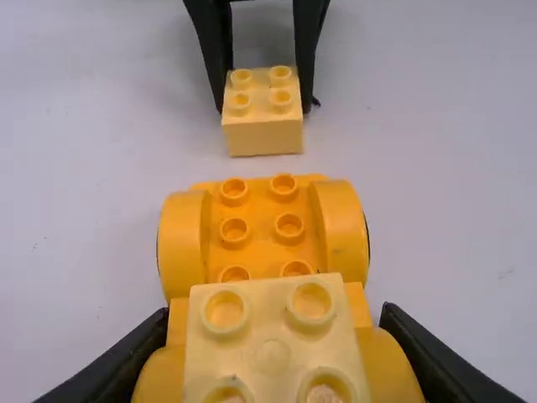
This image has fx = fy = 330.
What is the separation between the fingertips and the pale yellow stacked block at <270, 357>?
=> about 4 cm
